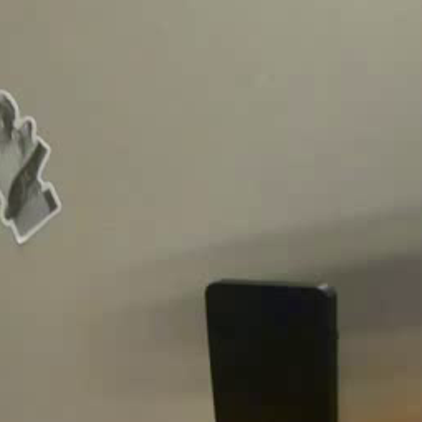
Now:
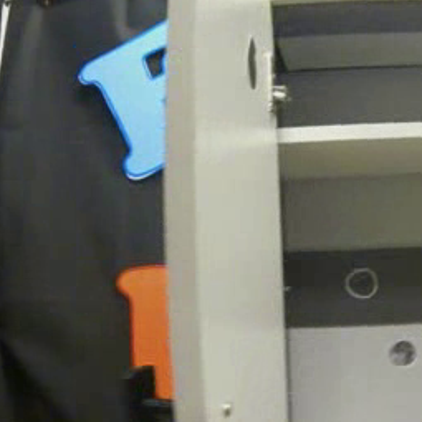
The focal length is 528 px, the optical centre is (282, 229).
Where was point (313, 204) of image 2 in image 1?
hidden
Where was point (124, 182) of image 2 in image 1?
out of view
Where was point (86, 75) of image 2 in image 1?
out of view
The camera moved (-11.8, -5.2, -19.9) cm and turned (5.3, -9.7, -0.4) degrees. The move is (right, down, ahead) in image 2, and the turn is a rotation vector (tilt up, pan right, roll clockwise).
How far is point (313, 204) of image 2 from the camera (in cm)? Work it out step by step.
Same point in image 1: hidden, so can't triangulate
Depth by eye ≈ 67.2 cm
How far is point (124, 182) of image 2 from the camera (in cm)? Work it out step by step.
Same point in image 1: out of view, so can't triangulate
Depth by eye ≈ 91.5 cm
